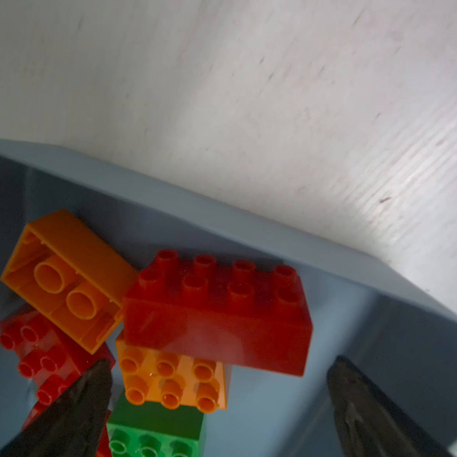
How far left or right, up or down, and forward or back must the fingertips move to reach the long red brick at (218, 317)? No need to be exact.
Left: 0 inches, up: 1 inch and forward: 0 inches
how much to move the arm left or right and up or down so it lines up with the green brick at (153, 431)
No need to be exact.
Left: 1 inch and down: 2 inches
From the wrist camera, does the studded orange brick at (174, 379) show up left or right of the gripper?
Left
Give me the fingertip distance to the upturned orange brick at (67, 277). No need to be exact.
Approximately 3 inches
I need the distance from the fingertips to the small red brick at (39, 353). No need to be exact.
Approximately 4 inches
